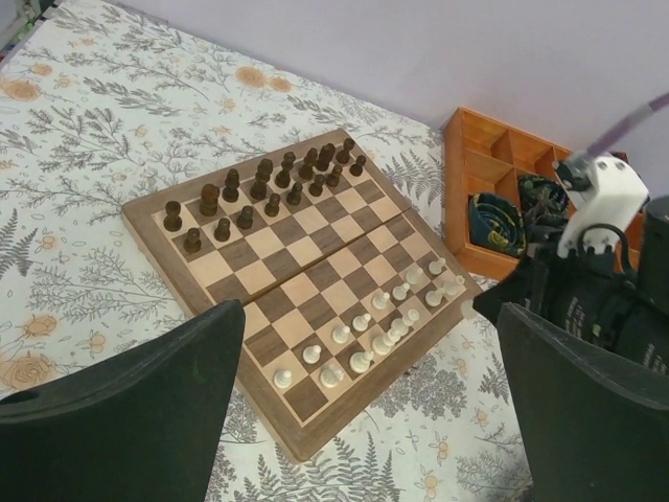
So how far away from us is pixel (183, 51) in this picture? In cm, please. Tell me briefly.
Looks like 61.3 cm.

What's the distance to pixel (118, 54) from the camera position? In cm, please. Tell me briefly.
That's 57.6 cm.

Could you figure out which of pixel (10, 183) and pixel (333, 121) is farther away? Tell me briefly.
Pixel (333, 121), it's more distant.

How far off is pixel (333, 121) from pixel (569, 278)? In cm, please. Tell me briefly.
Around 42.1 cm.

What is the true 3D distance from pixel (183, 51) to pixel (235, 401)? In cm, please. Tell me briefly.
The distance is about 45.8 cm.

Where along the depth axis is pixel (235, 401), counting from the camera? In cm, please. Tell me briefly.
Pixel (235, 401) sits about 41.2 cm away.

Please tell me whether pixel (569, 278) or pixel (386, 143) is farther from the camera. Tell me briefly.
Farther: pixel (386, 143)

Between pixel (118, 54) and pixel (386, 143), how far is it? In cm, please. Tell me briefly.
Roughly 35.5 cm in a straight line.

